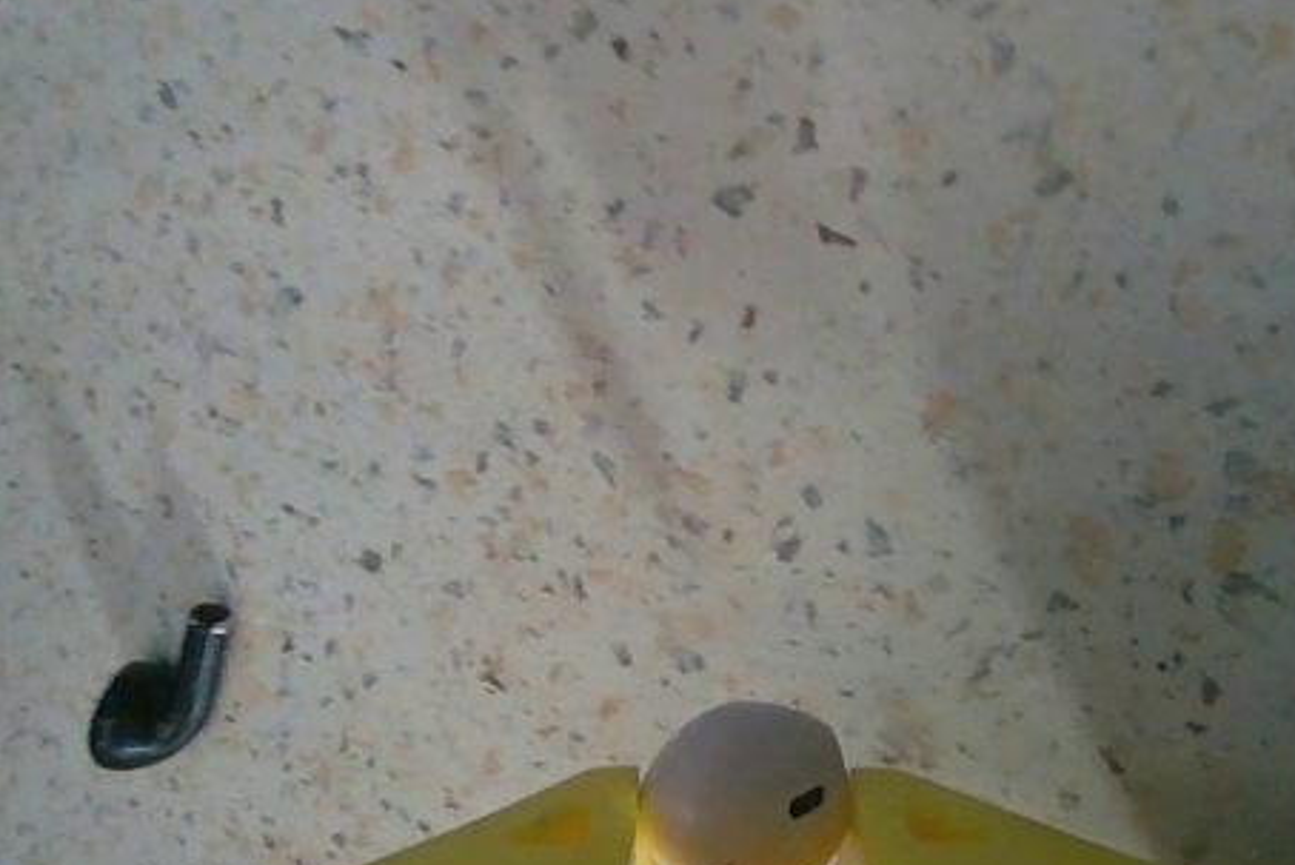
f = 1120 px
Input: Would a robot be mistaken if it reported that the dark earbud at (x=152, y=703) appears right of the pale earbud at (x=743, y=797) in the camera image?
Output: yes
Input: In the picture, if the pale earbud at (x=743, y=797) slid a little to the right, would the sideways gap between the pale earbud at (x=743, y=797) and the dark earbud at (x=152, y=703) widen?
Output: yes
